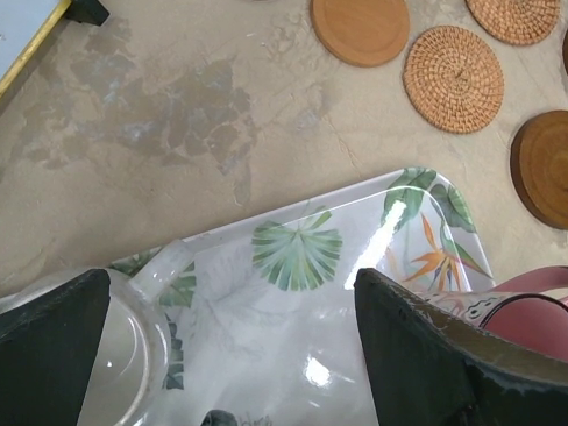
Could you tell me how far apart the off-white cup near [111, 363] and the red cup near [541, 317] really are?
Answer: The distance from the off-white cup near [111, 363] to the red cup near [541, 317] is 0.236 m.
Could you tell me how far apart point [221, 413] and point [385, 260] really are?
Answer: The distance from point [221, 413] to point [385, 260] is 0.174 m.
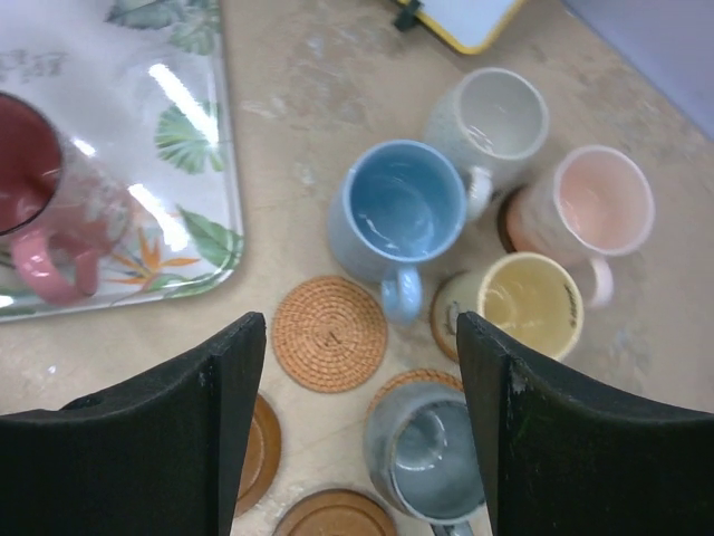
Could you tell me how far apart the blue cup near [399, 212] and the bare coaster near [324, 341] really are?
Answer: The distance from the blue cup near [399, 212] to the bare coaster near [324, 341] is 0.133 m.
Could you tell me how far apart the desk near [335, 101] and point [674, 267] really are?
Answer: The distance from the desk near [335, 101] to point [674, 267] is 0.389 m.
